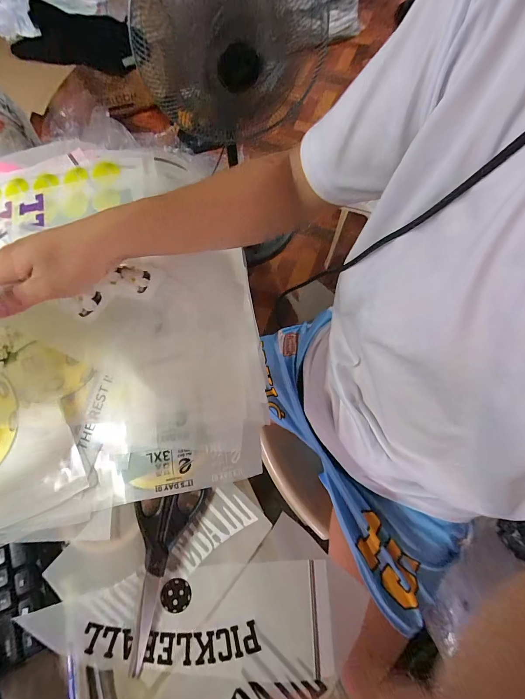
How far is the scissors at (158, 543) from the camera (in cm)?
29.7
